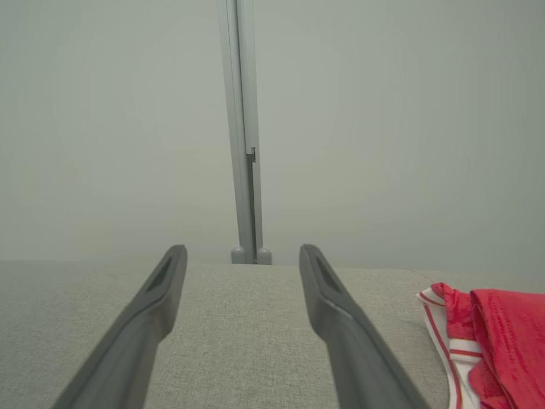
Taking depth into account, what's the distance between the spot at column 538, row 272 and the spot at column 255, row 36 in centimetres? Round it. Reply in plain English.
About 82 centimetres, straight-line.
Taking depth into account, what's the distance between the spot at column 537, row 61 and the spot at column 368, row 168 in centimetres? Round it. Reply in plain English.
About 34 centimetres, straight-line.
Taking depth into account, what's the distance between the spot at column 55, row 46 and the spot at column 367, row 184 in centimetres? Round it. Reply in plain English.
About 81 centimetres, straight-line.
Give me the depth of the spot at column 368, row 168. Give it in centimetres. Round it. Reply in plain English.
Roughly 65 centimetres from the viewpoint.
Quick one: depth of the spot at column 504, row 79 in centimetres? Round it. Reply in plain English.
Depth: 58 centimetres.
